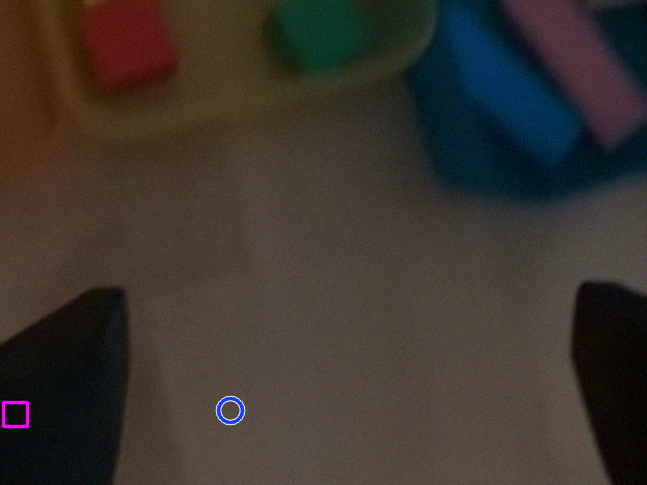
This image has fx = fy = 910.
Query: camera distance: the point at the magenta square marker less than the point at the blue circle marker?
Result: yes
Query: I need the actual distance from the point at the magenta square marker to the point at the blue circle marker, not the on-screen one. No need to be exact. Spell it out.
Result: two hundred eighty millimetres
